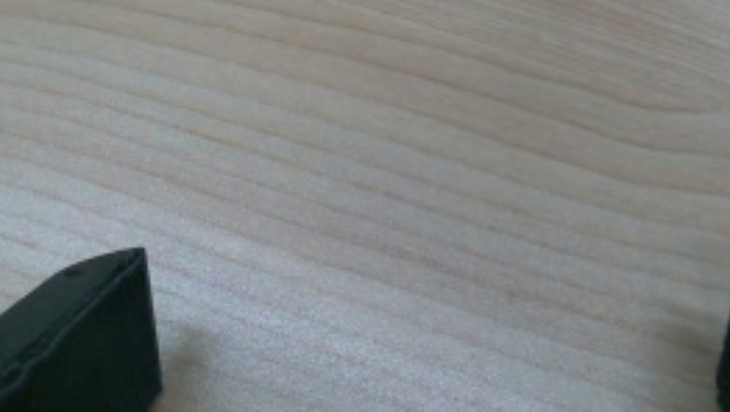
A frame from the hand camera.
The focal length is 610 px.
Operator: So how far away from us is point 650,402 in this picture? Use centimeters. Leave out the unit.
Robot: 9.8
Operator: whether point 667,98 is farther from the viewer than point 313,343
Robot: yes
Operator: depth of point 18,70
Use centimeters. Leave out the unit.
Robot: 13.5
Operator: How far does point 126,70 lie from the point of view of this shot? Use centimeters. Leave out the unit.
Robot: 13.4
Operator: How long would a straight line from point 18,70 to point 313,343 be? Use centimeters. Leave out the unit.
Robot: 9.0
